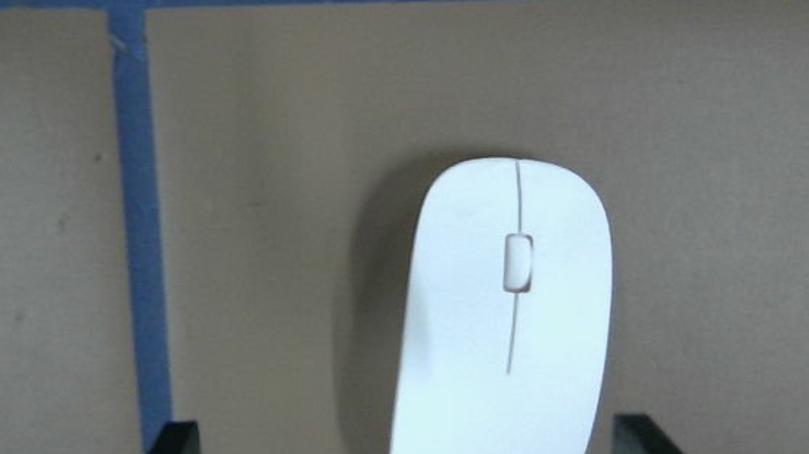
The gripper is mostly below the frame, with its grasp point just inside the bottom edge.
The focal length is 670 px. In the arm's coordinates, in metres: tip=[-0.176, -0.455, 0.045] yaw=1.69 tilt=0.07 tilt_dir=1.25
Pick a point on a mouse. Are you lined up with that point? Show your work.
Mouse: pixel (511, 261)
Where the gripper would land: (382, 364)
Gap right in the image ≈ 0.034 m
Gap up in the image ≈ 0.036 m
Image right, in the arm's axes = (cos(yaw), sin(yaw)) = (cos(1.69), sin(1.69)) = (-0.119, 0.993)
Image up, in the arm's axes = (-sin(yaw), cos(yaw)) = (-0.993, -0.119)
Move = gap right · image right + gap up · image up = 0.034 · (-0.119, 0.993) + 0.036 · (-0.993, -0.119) = (-0.040, 0.029) m
New position = tip + move = (-0.176, -0.455) + (-0.040, 0.029) = (-0.216, -0.426) m
Length of the move = √((-0.040)² + 0.029²) = 0.049 m
Lined up (within 0.02 m)? 0.049 ≥ 0.02, so no
